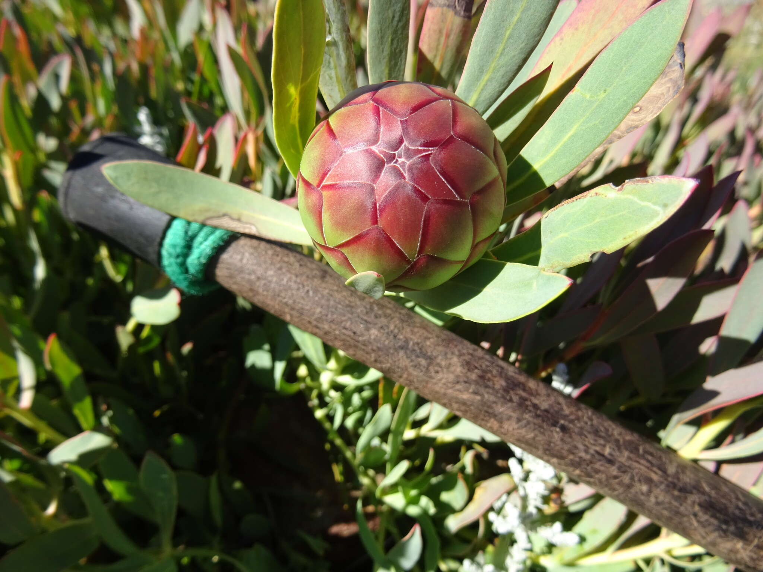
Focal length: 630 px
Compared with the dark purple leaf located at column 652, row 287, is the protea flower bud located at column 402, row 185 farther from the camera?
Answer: no
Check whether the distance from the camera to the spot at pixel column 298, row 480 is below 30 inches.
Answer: yes
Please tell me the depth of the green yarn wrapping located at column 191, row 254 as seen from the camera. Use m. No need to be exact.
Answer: 0.23
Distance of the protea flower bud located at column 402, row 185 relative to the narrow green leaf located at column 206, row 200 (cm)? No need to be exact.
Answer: 8
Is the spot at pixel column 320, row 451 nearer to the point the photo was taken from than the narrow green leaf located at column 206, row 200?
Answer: no
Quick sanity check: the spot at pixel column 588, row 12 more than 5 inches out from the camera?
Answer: yes
